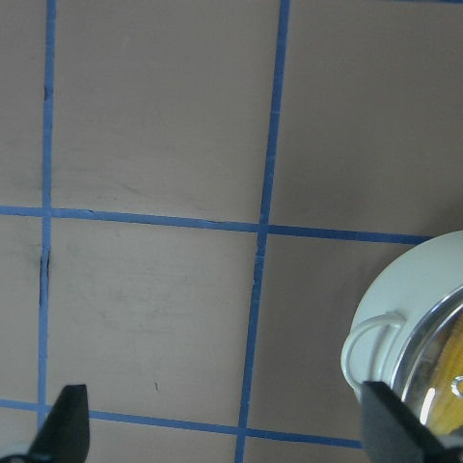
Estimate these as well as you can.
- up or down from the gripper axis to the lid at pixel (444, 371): Down
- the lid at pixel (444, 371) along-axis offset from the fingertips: 24.0 cm
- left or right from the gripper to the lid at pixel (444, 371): Right
